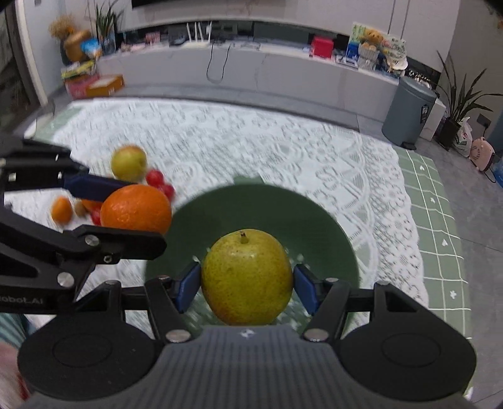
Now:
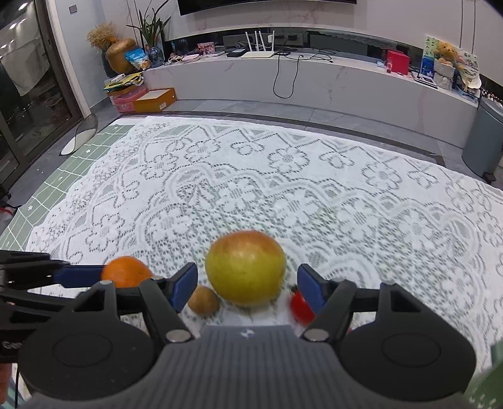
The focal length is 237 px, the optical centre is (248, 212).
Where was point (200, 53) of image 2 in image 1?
[147, 43]
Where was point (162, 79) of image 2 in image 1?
[112, 67]
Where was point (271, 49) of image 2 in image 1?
[208, 39]
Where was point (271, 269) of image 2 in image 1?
[135, 158]
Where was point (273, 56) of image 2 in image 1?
[209, 45]
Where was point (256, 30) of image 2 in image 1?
[196, 22]
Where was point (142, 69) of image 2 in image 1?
[95, 58]
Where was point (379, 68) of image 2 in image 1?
[303, 53]
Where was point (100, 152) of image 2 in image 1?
[61, 126]
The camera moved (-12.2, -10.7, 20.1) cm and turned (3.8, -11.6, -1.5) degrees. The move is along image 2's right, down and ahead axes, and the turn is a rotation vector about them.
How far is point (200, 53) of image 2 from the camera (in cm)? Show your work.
Same point in image 1: (147, 43)
Lens distortion: too large to triangulate
Depth by eye ≈ 153.2 cm
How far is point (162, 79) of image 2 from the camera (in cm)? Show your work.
Same point in image 1: (112, 67)
Lens distortion: too large to triangulate
Depth by eye ≈ 159.4 cm
